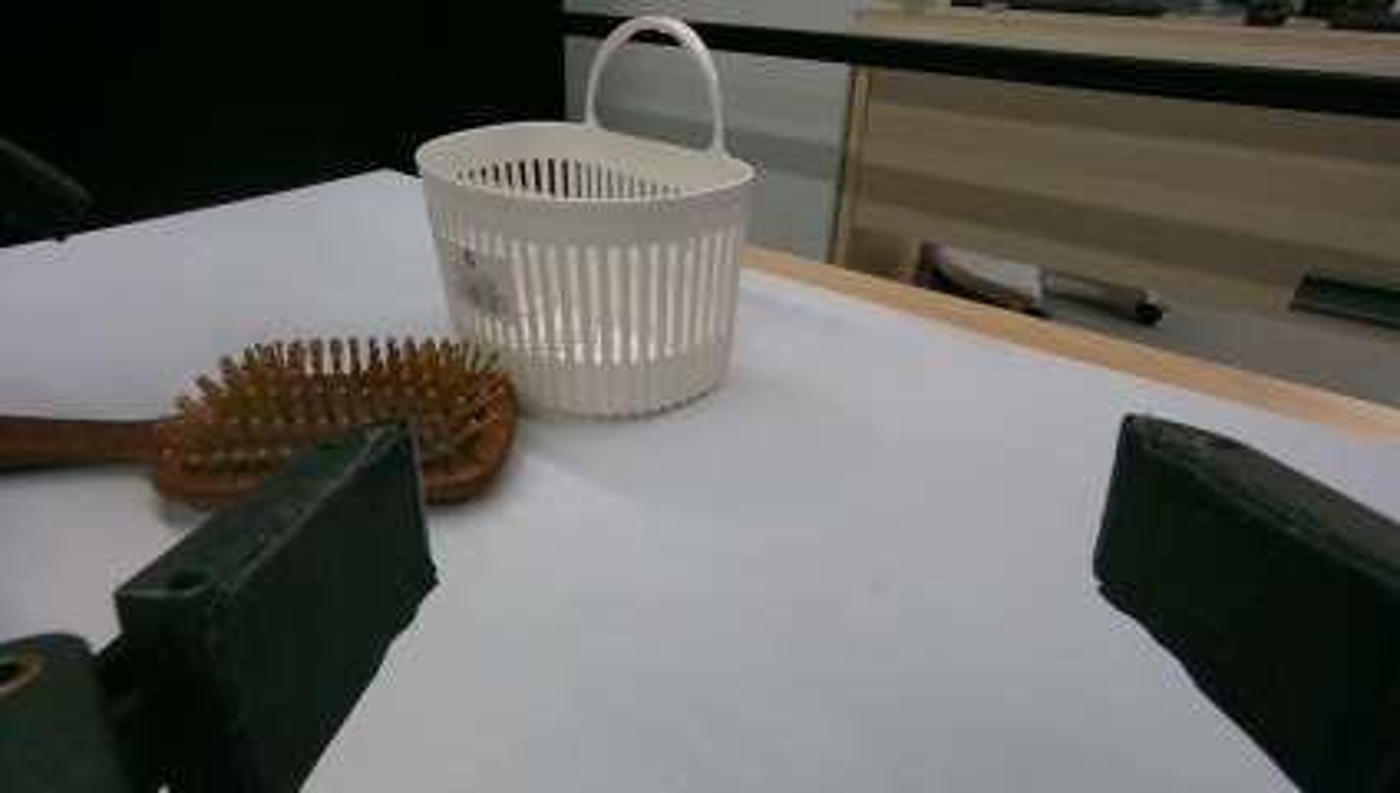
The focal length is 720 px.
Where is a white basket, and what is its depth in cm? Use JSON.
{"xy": [586, 216], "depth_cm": 26.5}
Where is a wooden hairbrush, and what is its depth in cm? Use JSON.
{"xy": [305, 388], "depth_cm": 29.0}
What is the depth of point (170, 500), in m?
0.262
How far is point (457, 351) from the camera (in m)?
0.313
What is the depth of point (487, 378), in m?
0.304
